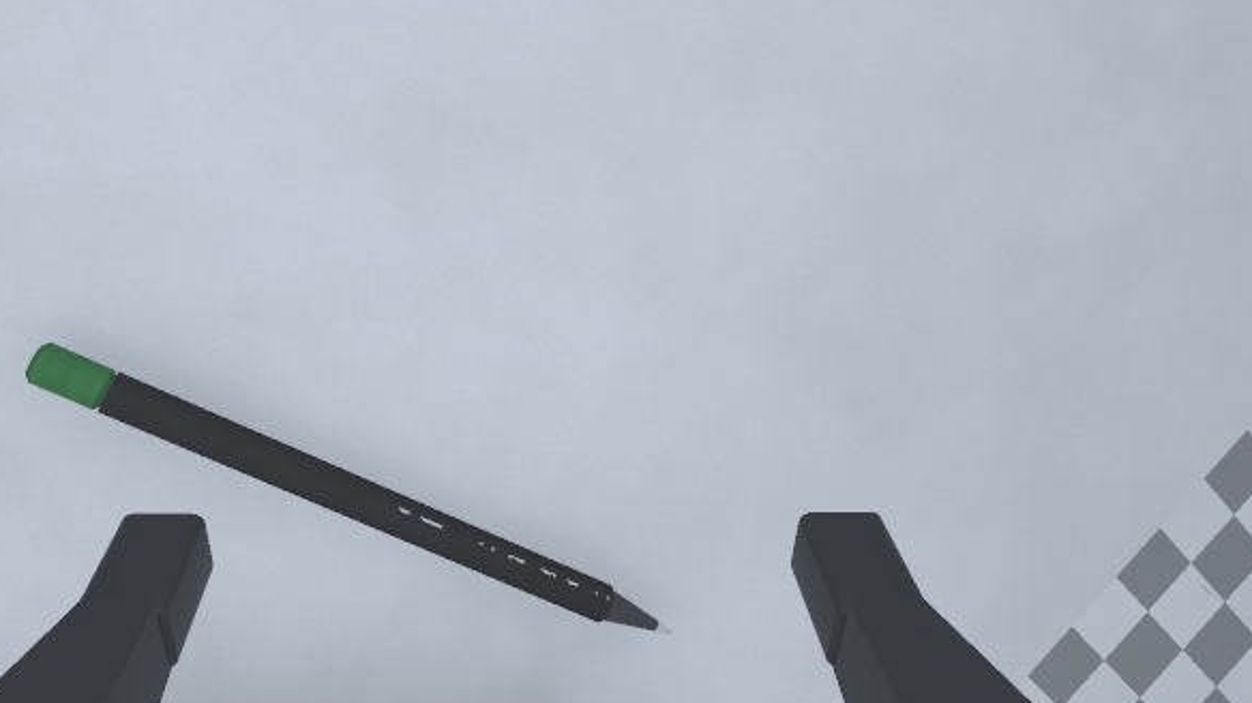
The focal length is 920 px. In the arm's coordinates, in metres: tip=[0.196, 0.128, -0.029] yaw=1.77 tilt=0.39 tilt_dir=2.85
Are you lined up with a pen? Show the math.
Pen: pixel (326, 485)
Where the gripper would land: (433, 393)
Gap right in the picture: about -0.020 m
Gap up in the picture: about -0.014 m
Picture right, in the arm's axes = (cos(yaw), sin(yaw)) = (cos(1.77), sin(1.77)) = (-0.198, 0.980)
Picture up, in the arm's axes = (-sin(yaw), cos(yaw)) = (-0.980, -0.198)
Move = gap right * picture right + gap up * picture up = -0.020 * (-0.198, 0.980) + (-0.014) * (-0.980, -0.198) = (0.018, -0.017) m
Goal = tip + move = (0.196, 0.128) + (0.018, -0.017) = (0.214, 0.111) m
Length of the move = sqrt(0.018^2 + (-0.017)^2) = 0.025 m
Lined up (within 0.02 m)? 0.025 >= 0.02, so no
